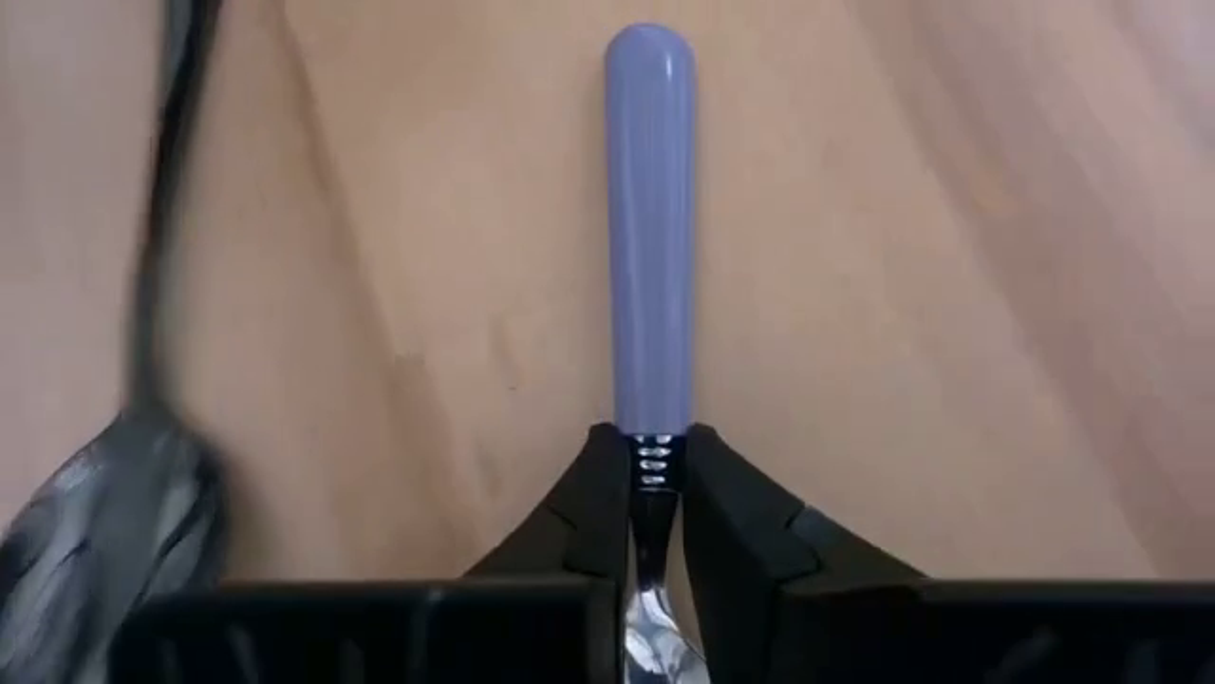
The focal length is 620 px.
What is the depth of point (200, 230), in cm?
12.5
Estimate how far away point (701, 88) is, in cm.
12.3
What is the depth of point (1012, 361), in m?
0.108
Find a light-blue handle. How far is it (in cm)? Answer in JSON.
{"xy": [652, 63], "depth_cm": 11.5}
